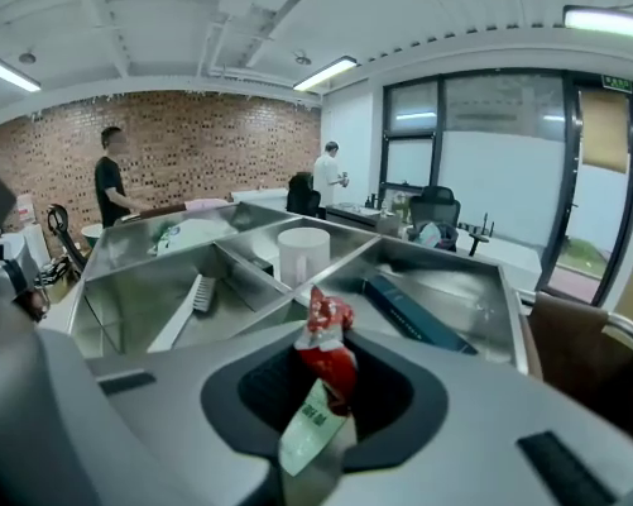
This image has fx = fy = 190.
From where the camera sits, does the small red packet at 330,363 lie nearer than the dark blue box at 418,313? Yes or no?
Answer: yes
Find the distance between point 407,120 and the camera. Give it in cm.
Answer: 213.7 cm
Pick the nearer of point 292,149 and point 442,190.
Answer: point 442,190
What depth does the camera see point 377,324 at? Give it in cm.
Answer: 25.7 cm
